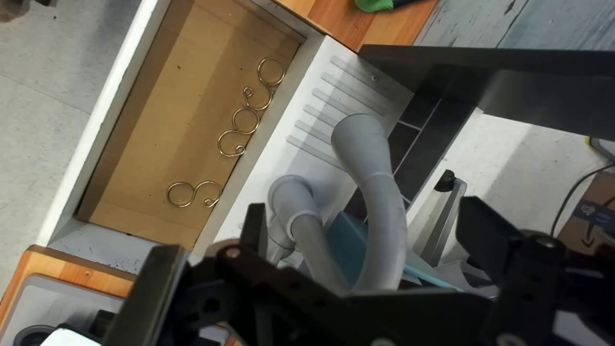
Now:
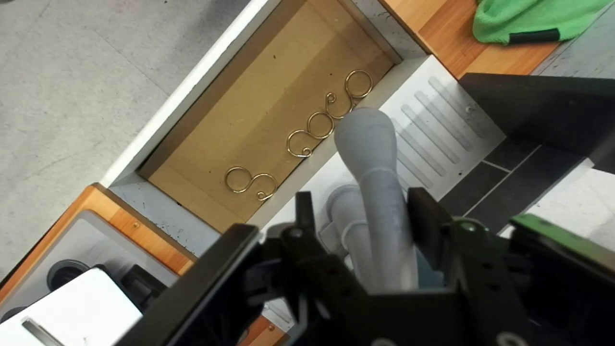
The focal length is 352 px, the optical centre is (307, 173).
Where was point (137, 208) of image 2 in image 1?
[85, 255]
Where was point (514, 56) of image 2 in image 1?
[402, 18]
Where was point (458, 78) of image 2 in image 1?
[357, 51]
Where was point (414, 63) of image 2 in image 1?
[315, 44]
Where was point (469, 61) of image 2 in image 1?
[363, 32]
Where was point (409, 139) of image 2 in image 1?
[328, 120]
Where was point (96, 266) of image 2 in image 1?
[59, 326]
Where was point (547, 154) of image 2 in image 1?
[448, 108]
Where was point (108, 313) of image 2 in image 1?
out of view
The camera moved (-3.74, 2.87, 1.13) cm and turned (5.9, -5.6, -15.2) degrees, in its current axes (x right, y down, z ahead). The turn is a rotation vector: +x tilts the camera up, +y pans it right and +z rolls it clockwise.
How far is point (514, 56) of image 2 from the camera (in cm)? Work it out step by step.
Match in image 1: (402, 18)
Lens distortion: small
With the camera's turn undone = (402, 18) rotated by (-5.9, 5.6, 15.2) degrees = (469, 89)
Shift in x = 469 − 514 = -45 px
Pixels from centre = 469 − 307 = 162 px
Depth = (focal length × move right − pixels from centre × move ahead) / shift = (352 × (-3.74) − 162 × 1.13) / (-45) = (-1316.48 − 183.06) / (-45) = -1499.54 / (-45) = 33.3 cm
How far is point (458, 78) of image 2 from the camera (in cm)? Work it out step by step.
Match in image 1: (357, 51)
Lens distortion: small
With the camera's turn undone = (357, 51) rotated by (-5.9, 5.6, 15.2) degrees = (416, 109)
Shift in x = 416 − 458 = -42 px
Pixels from centre = 416 − 307 = 109 px
Depth = (focal length × move right − pixels from centre × move ahead) / shift = (352 × (-3.74) − 109 × 1.13) / (-42) = (-1316.48 − 123.17) / (-42) = -1439.65 / (-42) = 34.3 cm
